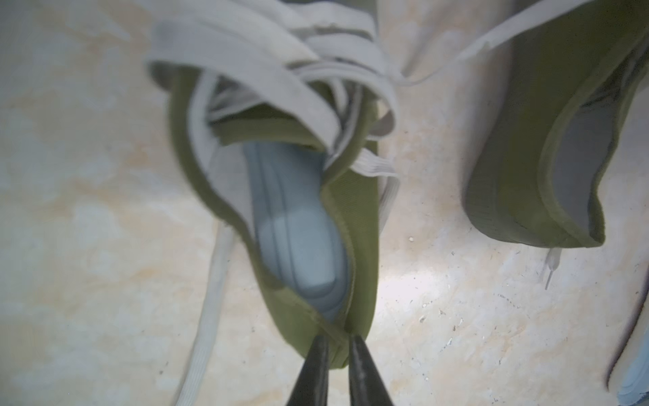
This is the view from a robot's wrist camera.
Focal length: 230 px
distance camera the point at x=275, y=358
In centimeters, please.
18.7 cm
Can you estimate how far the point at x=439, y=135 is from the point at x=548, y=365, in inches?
11.4 in
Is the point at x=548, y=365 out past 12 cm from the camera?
yes
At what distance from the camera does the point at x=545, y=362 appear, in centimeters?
26.0 cm
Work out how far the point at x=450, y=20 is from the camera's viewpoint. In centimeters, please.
16.5 cm
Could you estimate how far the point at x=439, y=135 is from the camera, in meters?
0.180 m
